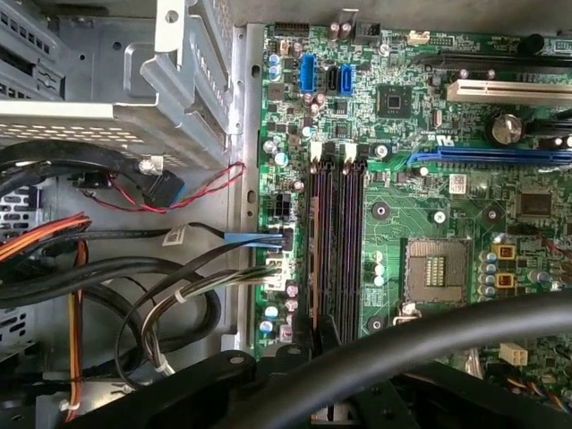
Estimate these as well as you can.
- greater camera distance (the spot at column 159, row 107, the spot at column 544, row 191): spot at column 544, row 191
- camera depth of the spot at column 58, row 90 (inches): 9.0
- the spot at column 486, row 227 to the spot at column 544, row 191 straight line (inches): 1.9
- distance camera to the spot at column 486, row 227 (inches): 9.2
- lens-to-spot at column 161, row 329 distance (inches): 9.4
